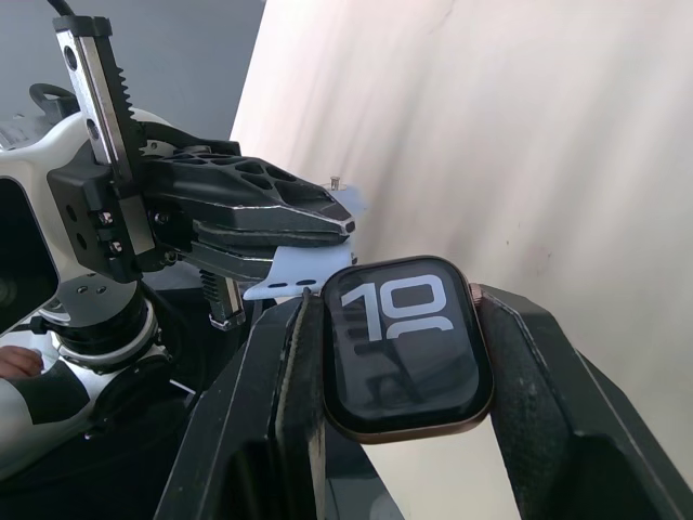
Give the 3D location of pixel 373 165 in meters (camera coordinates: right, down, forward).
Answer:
(0.017, -0.058, 0.269)

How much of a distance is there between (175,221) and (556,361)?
0.379ft

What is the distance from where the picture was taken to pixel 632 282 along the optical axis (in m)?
0.12

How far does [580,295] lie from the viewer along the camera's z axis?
13.4 cm

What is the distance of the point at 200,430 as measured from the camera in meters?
0.06

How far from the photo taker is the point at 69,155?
0.479ft

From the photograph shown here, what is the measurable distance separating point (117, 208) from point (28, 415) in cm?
21.7

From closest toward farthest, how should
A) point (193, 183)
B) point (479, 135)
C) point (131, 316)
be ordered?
point (193, 183), point (479, 135), point (131, 316)

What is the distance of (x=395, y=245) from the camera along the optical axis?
22.9 centimetres

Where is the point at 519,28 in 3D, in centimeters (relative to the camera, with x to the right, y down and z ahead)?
(7.3, -9.7, 17.9)

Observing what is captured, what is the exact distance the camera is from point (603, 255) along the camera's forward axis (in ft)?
0.43

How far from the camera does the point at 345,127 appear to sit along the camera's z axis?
1.041 ft

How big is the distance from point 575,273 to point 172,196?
0.423 ft

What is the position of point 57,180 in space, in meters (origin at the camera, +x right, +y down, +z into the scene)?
(-0.092, -0.025, 0.135)

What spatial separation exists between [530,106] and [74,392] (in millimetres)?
319

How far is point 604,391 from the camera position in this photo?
0.06m

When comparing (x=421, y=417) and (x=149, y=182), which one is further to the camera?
(x=149, y=182)

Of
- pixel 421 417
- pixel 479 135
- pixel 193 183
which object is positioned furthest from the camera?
pixel 479 135

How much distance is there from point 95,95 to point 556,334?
0.13 m

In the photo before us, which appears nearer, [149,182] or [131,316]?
[149,182]

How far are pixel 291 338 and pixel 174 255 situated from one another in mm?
88

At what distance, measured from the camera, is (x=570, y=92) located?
0.15 meters

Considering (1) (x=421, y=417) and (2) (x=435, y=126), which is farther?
(2) (x=435, y=126)
